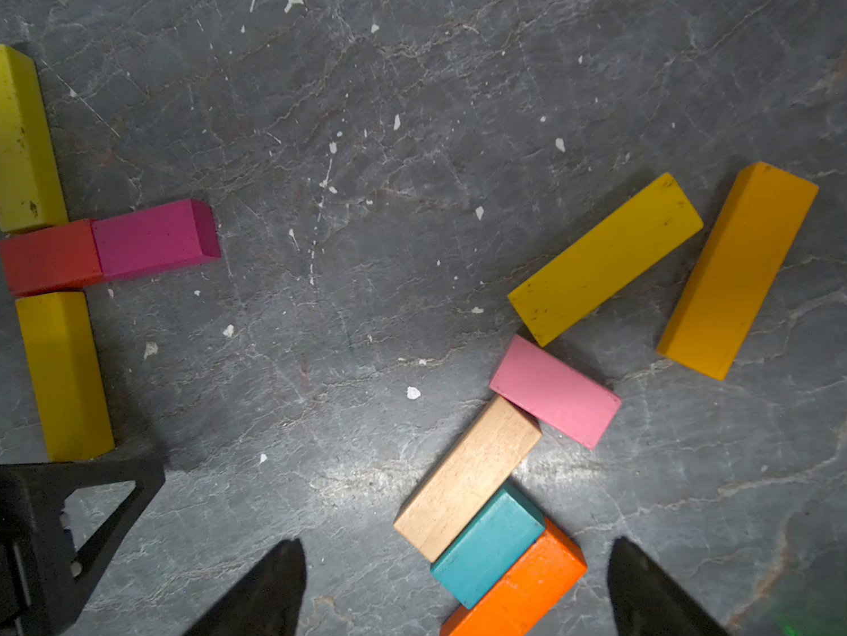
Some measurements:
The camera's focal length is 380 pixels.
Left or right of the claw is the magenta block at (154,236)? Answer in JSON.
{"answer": "left"}

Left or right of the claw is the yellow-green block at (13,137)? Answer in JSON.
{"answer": "left"}

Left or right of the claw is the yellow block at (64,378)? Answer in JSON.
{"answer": "left"}

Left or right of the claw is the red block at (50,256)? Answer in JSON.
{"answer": "left"}

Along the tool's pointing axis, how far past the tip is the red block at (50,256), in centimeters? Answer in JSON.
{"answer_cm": 14.2}

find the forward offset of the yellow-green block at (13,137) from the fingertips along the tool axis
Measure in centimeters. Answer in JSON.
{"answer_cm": 16.4}

